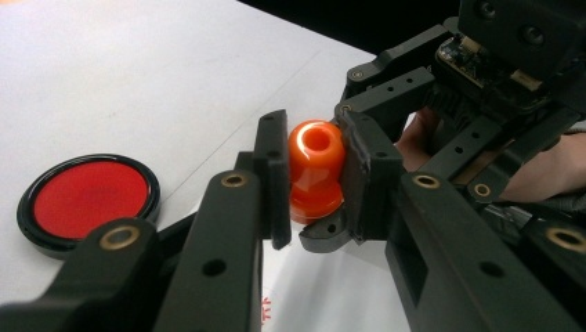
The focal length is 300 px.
<question>What's the range from the camera to the round knob @ 314,166?</question>
<answer>Looks like 3.7 in.</answer>
<question>What's the range from the camera to the spot at 512,39?</question>
<answer>Looks like 4.2 in.</answer>
<question>What's the range from the camera to the spot at 492,76?</question>
<answer>Looks like 4.9 in.</answer>
<question>What's the range from the camera to the spot at 462,219?</question>
<answer>Looks like 2.4 in.</answer>
<question>What's the range from the camera to the spot at 495,151?</question>
<answer>Looks like 4.9 in.</answer>
<question>What's the range from the camera to the spot at 429,57?</question>
<answer>Looks like 5.9 in.</answer>
<question>As seen in the photo, which lies farther from the camera: the spot at 332,172 or the spot at 188,119?</question>
<answer>The spot at 188,119 is the more distant one.</answer>
